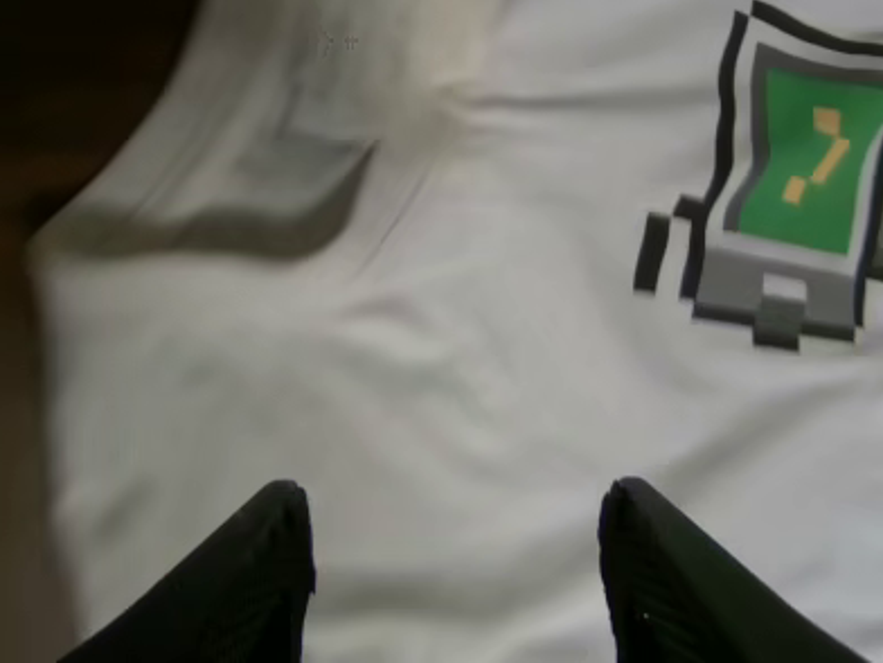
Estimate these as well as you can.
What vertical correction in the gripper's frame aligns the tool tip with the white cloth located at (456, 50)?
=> up by 3.4 centimeters
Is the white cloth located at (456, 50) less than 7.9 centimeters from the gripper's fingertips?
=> no
